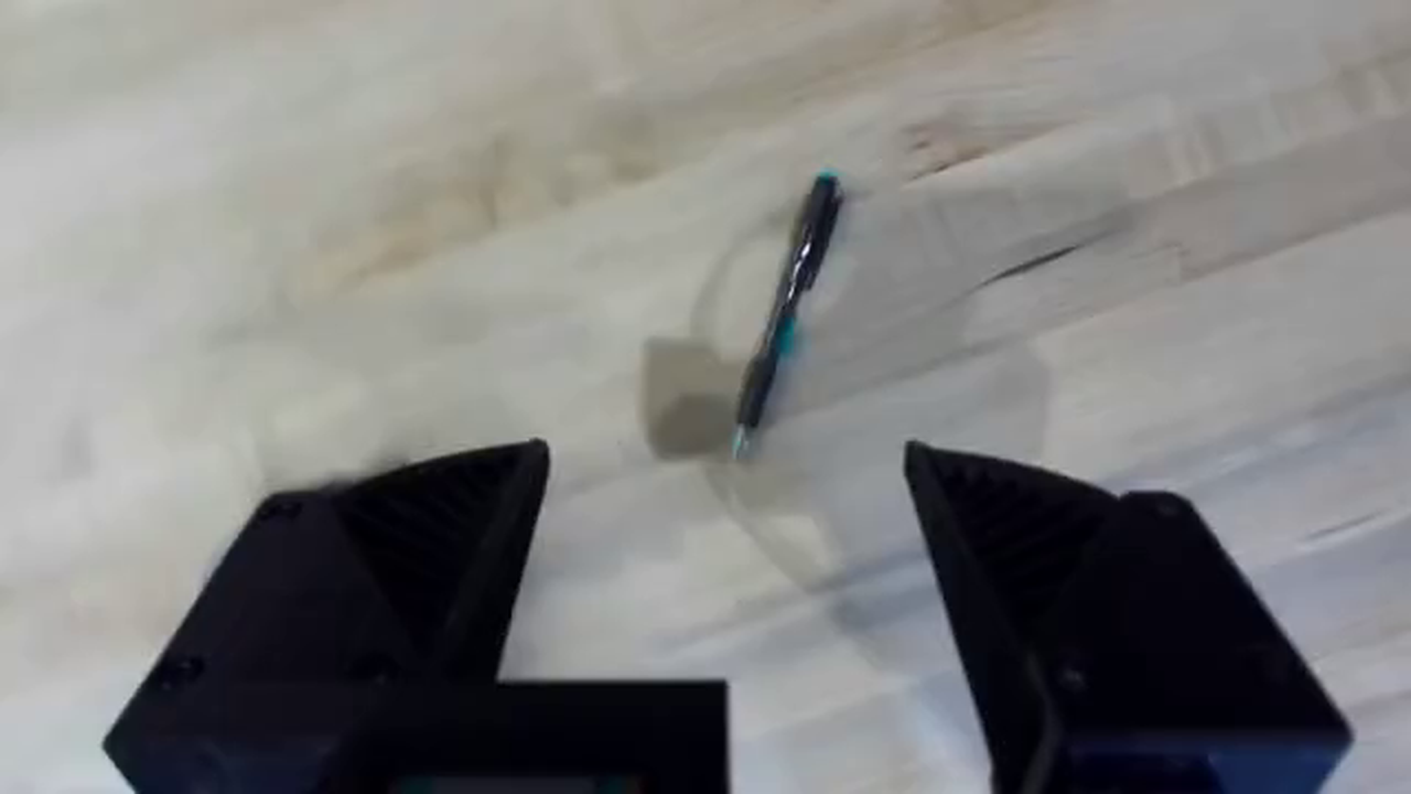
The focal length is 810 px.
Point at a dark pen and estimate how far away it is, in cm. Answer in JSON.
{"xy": [785, 320], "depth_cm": 39.4}
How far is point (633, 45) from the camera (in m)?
0.40
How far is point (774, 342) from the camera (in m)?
0.40
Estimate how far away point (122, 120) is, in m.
0.41
